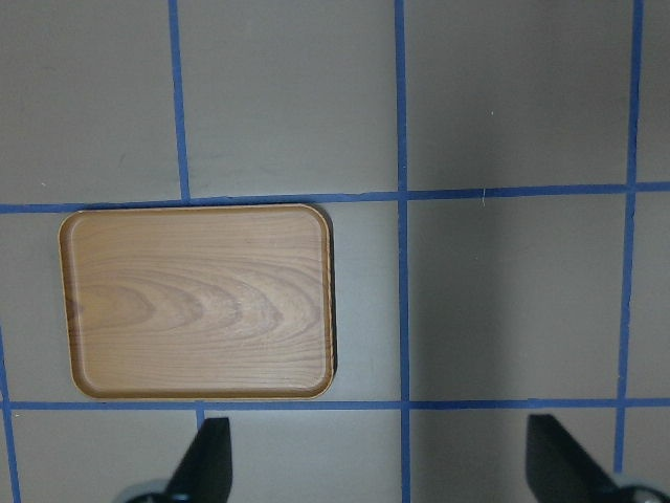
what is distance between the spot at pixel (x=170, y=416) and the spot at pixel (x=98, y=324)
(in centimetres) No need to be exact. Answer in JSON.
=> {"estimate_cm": 14}
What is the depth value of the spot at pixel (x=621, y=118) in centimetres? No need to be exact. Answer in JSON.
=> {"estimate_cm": 51}
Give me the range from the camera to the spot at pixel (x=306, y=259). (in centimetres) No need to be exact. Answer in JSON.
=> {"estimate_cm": 54}
